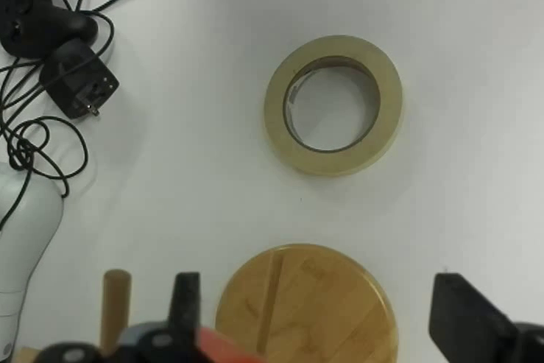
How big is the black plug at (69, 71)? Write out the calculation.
Physical size: about 6.7 cm
Edge pixels: (53, 52), (99, 107)
Size in pixels = sqrt((99 - 53)^2 + (107 - 52)^2) = 72 px
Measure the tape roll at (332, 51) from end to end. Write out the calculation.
Physical size: about 11.6 cm
Edge pixels: (333, 35), (333, 175)
Size in pixels = 175 - 35 = 140 px
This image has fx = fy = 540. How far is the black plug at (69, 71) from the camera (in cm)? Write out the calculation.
Depth = focal length * physical size / size in pixels = 540 * 6.7 / 72 = 50.2 cm
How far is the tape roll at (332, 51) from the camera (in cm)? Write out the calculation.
Depth = focal length * physical size / size in pixels = 540 * 11.6 / 140 = 44.7 cm
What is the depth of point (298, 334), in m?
0.461
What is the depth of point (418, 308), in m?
0.440
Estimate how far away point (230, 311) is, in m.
0.488
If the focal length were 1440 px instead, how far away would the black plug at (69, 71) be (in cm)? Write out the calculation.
Depth = focal length * physical size / size in pixels = 1440 * 6.7 / 72 = 134.0 cm
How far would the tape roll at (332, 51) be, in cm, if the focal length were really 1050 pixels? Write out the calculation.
Depth = focal length * physical size / size in pixels = 1050 * 11.6 / 140 = 87.0 cm
